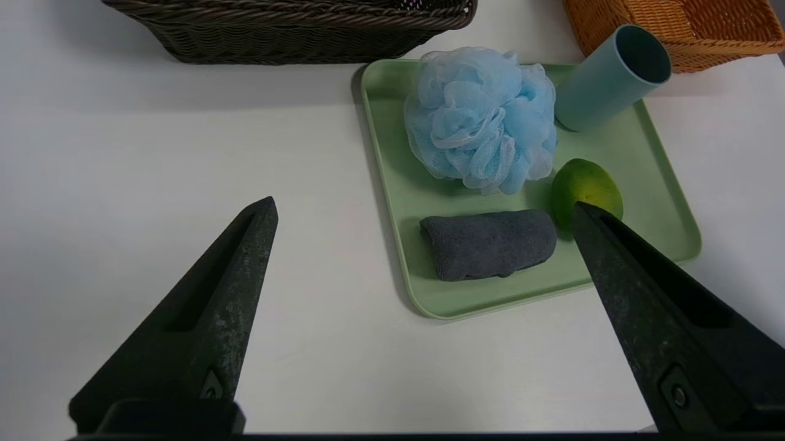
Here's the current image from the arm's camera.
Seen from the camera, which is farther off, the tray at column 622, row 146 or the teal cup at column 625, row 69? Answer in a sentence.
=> Measured from the camera, the farther of the tray at column 622, row 146 and the teal cup at column 625, row 69 is the tray.
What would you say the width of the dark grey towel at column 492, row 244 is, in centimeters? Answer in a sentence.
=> The physical width of the dark grey towel at column 492, row 244 comes out to 5.6 centimeters.
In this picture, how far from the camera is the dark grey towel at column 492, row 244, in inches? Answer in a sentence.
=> The range from the camera to the dark grey towel at column 492, row 244 is 12.9 inches.
